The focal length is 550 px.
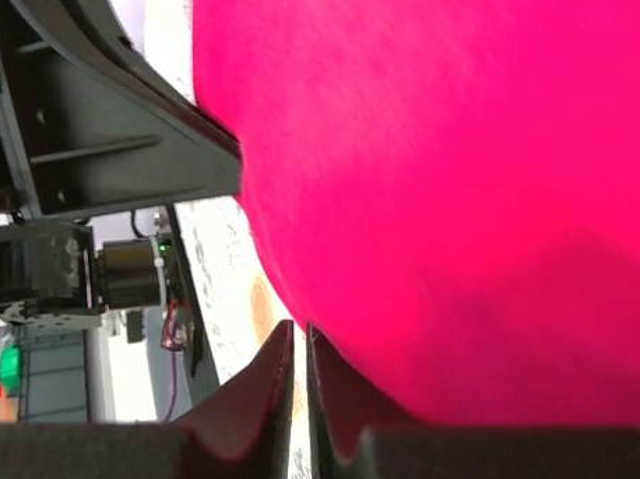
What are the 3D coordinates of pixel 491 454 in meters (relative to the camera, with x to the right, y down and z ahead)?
(0.010, 0.013, 0.033)

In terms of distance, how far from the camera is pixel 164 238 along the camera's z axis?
47.8 centimetres

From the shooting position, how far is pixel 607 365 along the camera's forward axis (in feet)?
0.285

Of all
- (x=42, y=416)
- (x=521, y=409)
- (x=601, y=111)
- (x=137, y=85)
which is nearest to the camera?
(x=601, y=111)

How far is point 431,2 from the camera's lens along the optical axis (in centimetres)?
11.4

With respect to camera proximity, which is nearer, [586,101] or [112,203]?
[586,101]

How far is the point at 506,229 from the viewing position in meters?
0.106

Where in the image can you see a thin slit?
[301,335]

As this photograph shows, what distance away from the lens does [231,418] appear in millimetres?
80

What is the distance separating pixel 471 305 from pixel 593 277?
0.031 metres

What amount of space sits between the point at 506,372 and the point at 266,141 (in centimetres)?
10.5

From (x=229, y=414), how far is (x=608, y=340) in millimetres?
60

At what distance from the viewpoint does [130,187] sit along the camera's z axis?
203 mm

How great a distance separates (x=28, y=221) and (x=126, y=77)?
0.066m

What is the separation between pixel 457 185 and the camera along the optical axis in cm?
11.5

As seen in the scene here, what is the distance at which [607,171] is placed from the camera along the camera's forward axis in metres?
0.084

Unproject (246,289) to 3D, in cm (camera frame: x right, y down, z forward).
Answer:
(-3.6, 2.5, 27.0)

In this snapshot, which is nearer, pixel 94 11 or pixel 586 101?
pixel 586 101
